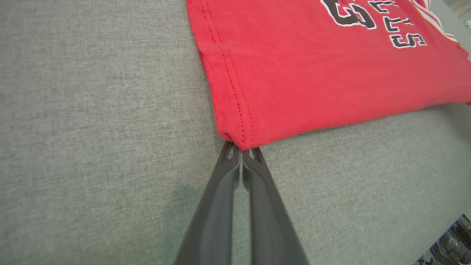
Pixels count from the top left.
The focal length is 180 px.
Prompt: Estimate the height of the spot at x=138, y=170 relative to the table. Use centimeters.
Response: 0 centimeters.

